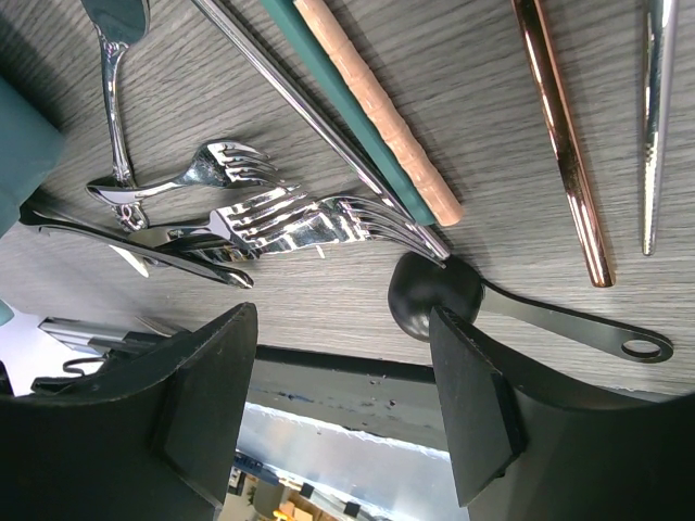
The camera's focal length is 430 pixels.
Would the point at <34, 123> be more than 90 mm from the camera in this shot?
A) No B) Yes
B)
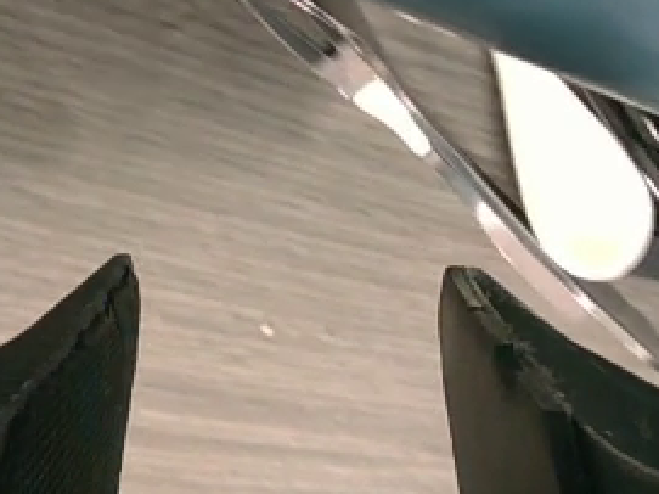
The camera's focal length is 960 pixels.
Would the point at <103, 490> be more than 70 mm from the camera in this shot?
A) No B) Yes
B)
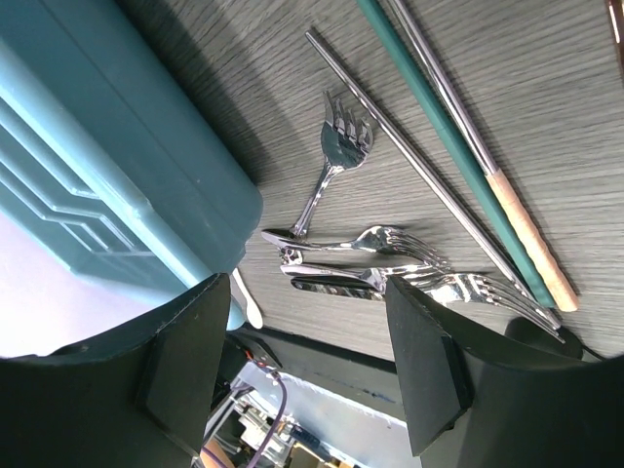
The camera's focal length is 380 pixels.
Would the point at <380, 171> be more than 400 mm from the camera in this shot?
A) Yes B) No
B)
